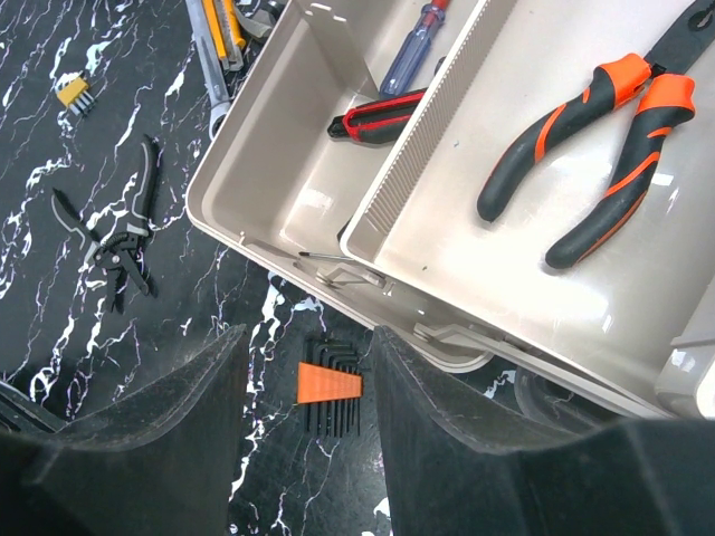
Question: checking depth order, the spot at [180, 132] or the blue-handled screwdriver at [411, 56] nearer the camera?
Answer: The blue-handled screwdriver at [411, 56]

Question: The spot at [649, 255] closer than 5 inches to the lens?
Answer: Nope

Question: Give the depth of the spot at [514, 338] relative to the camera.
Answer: Roughly 19.9 centimetres

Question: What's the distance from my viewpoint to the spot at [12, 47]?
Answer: Roughly 55.1 centimetres

